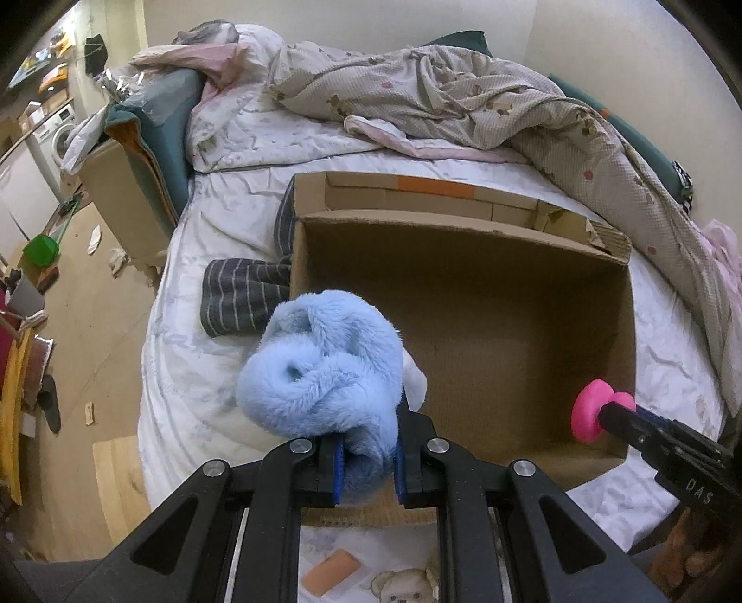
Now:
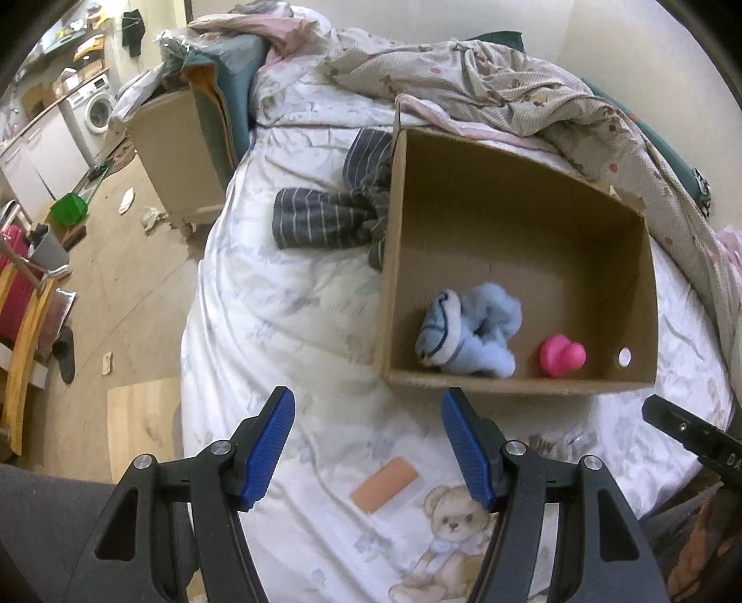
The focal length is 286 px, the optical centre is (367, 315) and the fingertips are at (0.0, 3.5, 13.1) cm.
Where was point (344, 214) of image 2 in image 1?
[271, 293]
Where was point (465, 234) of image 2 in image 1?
[403, 311]
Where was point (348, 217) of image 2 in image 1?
[275, 296]
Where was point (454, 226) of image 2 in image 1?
[389, 303]
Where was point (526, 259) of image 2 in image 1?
[480, 327]
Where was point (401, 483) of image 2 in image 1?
[346, 571]
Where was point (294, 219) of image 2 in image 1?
[220, 304]
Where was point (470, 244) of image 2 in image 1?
[410, 323]
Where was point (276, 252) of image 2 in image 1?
[208, 340]
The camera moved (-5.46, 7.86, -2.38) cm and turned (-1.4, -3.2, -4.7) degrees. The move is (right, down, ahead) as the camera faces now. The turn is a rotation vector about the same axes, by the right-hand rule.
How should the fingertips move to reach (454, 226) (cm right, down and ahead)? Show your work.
Match in image 1: (389, 303)
Lens distortion: too large to triangulate
Estimated depth ≈ 28.3 cm
Right of the camera ≈ 9.2 cm
Down from the camera ≈ -9.4 cm
Offset = (right, down, depth) − fingertips = (9.2, -9.4, 28.3) − (0.0, 3.5, 13.1) = (9.2, -12.9, 15.2) cm
Would closing now pinch that exact spot? no
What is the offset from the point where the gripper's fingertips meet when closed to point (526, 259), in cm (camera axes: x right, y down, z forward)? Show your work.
Match in image 1: (480, 327)
Lens distortion: too large to triangulate
Estimated depth ≈ 28.1 cm
Right of the camera ≈ 17.7 cm
Down from the camera ≈ -6.3 cm
Offset = (right, down, depth) − fingertips = (17.7, -6.3, 28.1) − (0.0, 3.5, 13.1) = (17.7, -9.8, 15.0) cm
Would closing now pinch that exact spot? no
